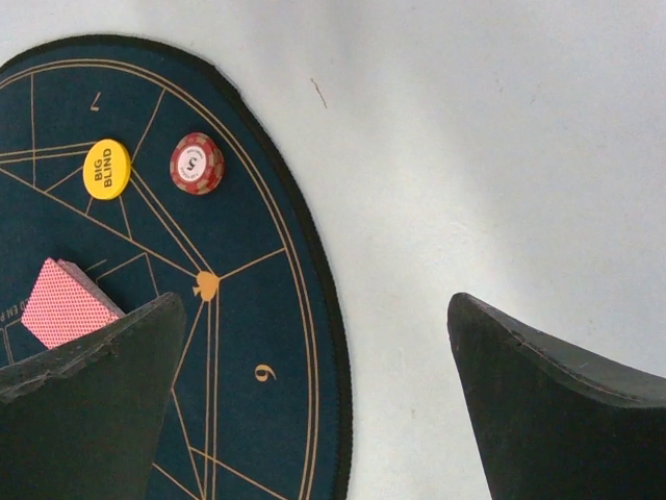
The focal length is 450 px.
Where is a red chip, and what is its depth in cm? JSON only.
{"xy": [197, 156], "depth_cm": 32.4}
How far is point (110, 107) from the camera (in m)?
0.379
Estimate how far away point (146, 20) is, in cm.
37.4
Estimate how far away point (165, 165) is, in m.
0.351
